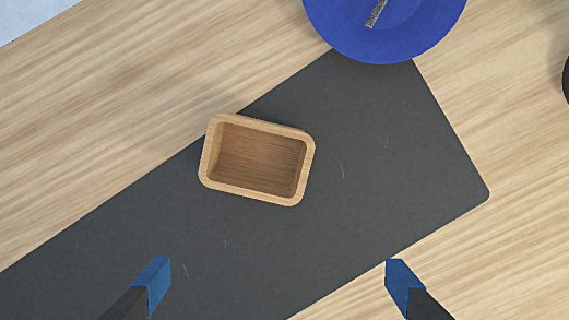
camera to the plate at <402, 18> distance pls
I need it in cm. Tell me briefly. From where the picture was taken, the plate at <402, 18> is about 28.8 cm away.
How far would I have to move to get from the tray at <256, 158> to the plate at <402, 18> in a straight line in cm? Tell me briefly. The distance of the tray at <256, 158> from the plate at <402, 18> is about 18.9 cm.
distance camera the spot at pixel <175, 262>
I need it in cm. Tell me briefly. The distance from the camera to the spot at pixel <175, 262> is 32.4 cm.
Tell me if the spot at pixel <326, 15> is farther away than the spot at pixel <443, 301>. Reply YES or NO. NO
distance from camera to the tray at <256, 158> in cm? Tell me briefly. The camera is separated from the tray at <256, 158> by 30.6 cm.
